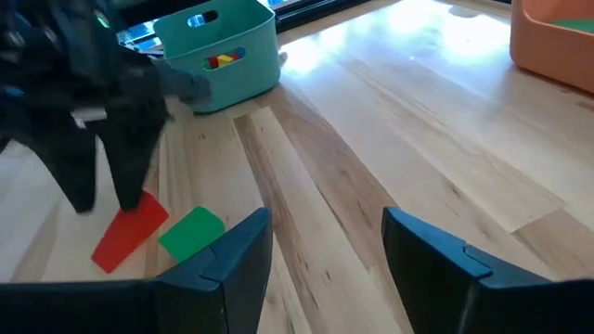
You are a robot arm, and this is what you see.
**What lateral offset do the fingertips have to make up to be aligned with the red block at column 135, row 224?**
0.138 m left

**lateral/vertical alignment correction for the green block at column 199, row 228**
0.084 m left, then 0.059 m down

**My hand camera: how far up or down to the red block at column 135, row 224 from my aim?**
0.064 m down

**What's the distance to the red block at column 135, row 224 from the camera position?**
~0.227 m

